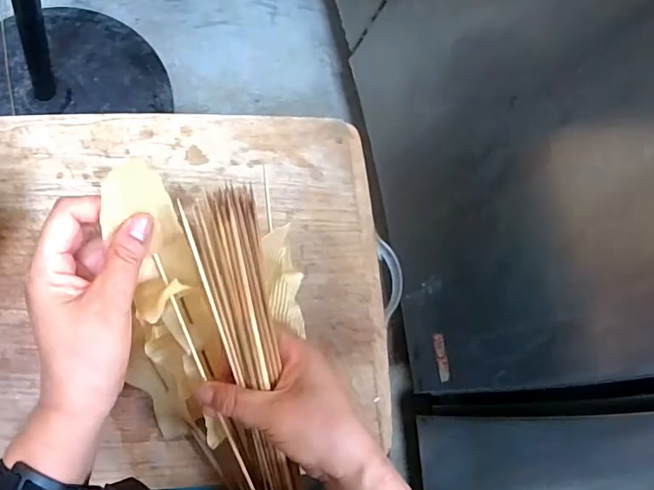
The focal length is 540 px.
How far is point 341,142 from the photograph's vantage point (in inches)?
20.99

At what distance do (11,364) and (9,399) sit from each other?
0.03m

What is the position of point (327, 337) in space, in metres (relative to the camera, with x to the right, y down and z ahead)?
(0.001, 0.083, 0.480)

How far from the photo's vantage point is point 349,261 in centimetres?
50.4

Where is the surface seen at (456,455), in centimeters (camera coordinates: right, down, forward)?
(18.2, 27.6, 66.0)

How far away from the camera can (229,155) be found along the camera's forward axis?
48.6 centimetres

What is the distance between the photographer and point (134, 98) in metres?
0.80

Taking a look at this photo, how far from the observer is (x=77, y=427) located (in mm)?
248

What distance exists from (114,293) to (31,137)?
25.1 cm

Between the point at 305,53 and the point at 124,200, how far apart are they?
80.9cm

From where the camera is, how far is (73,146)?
43.5cm

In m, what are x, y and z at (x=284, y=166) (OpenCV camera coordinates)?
(-0.040, -0.075, 0.504)

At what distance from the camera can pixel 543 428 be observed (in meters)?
0.50

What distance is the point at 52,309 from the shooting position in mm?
251

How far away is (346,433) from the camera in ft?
1.02
